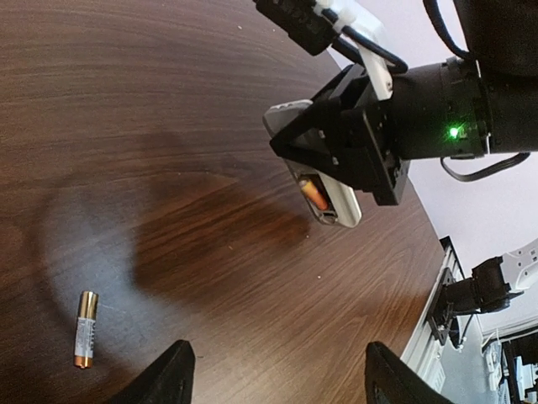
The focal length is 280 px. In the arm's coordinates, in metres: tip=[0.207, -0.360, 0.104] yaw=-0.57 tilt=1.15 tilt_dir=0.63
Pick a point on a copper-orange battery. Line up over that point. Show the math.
Copper-orange battery: at (307, 185)
Going straight down, the gripper lands at: (184, 360)
Gap right in the picture ≈ 0.072 m
Gap up in the picture ≈ 0.146 m
Picture right, in the arm's axes = (cos(yaw), sin(yaw)) = (cos(-0.57), sin(-0.57)) = (0.842, -0.540)
Picture up, in the arm's axes = (-sin(yaw), cos(yaw)) = (0.540, 0.842)
Move = gap right × picture right + gap up × picture up = 0.072 × (0.842, -0.540) + 0.146 × (0.540, 0.842) = (0.139, 0.084) m
New position = tip + move = (0.207, -0.360) + (0.139, 0.084) = (0.346, -0.276) m
Length of the move = √(0.139² + 0.084²) = 0.162 m
Lined up before moving (within 0.02 m)? 0.162 ≥ 0.02, so no
